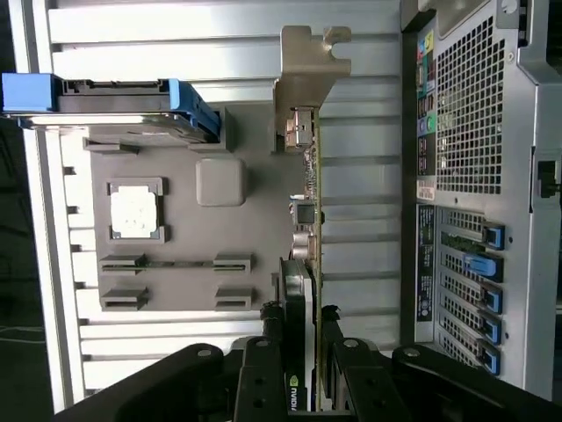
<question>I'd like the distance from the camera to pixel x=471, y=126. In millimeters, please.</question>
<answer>Roughly 238 millimeters</answer>
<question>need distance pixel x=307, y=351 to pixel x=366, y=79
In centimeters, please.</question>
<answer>Roughly 28.3 centimeters</answer>
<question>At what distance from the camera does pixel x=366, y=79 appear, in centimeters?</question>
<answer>Roughly 33.5 centimeters</answer>
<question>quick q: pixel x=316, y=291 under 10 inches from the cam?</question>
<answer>Yep</answer>
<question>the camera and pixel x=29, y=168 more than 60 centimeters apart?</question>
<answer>Nope</answer>
